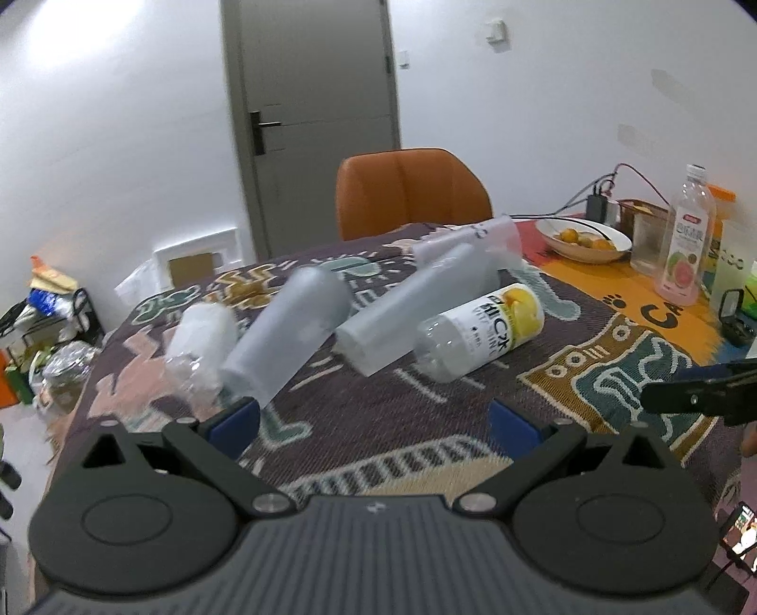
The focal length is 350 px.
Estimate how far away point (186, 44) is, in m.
1.11
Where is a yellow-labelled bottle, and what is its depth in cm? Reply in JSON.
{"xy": [482, 338], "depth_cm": 29.8}
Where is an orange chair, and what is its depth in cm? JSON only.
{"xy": [411, 194], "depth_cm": 95.4}
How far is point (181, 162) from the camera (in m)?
1.40
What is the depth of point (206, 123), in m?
1.36
